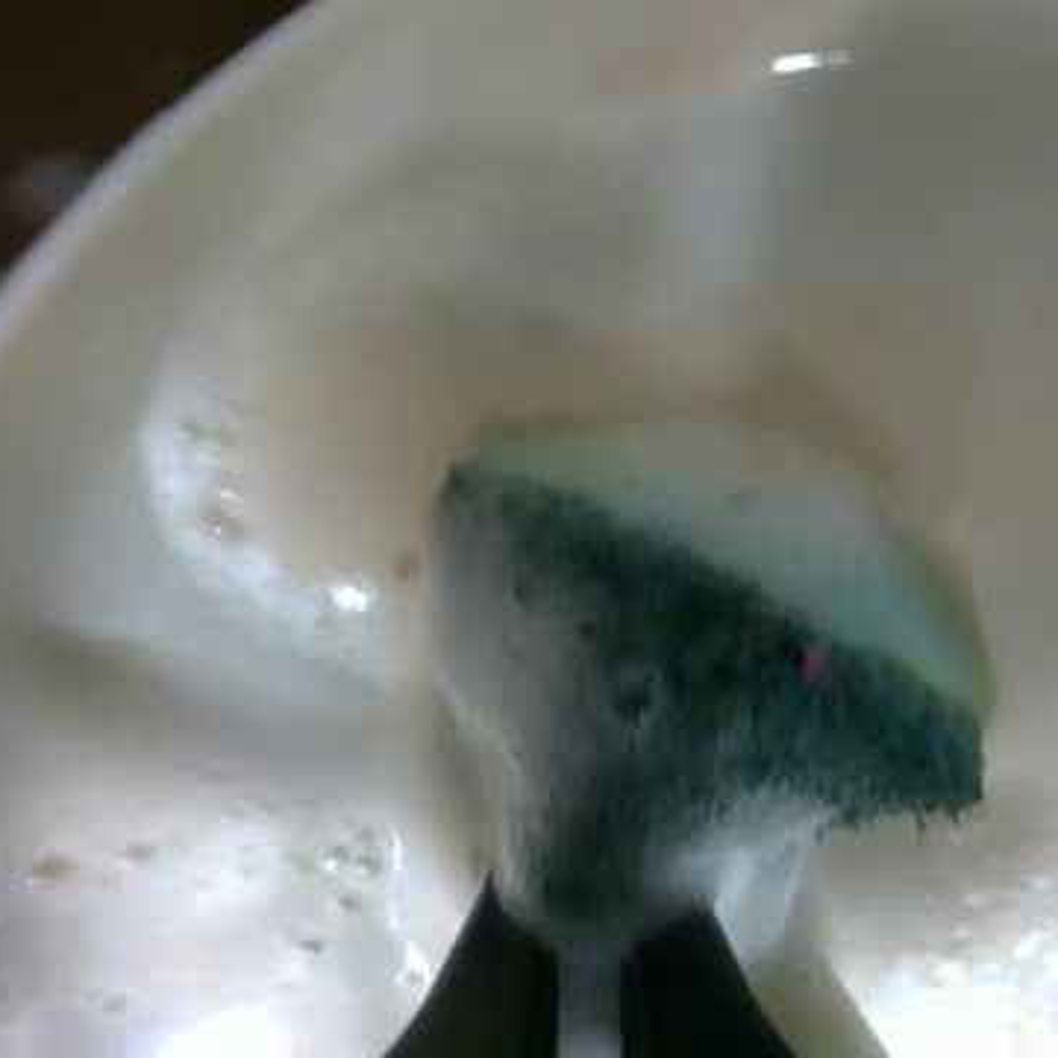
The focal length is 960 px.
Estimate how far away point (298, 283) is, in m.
0.077
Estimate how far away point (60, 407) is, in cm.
7.6
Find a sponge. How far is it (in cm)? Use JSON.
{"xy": [709, 636], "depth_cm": 8.0}
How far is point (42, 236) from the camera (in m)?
0.073
